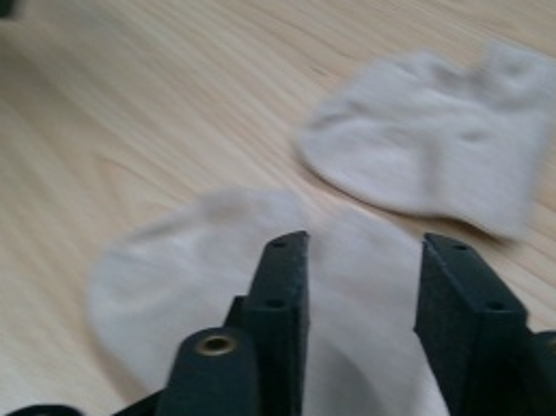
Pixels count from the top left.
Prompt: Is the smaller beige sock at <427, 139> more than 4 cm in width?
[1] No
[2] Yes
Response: 2

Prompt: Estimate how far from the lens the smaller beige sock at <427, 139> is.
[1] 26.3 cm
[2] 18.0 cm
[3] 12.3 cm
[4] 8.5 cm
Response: 2

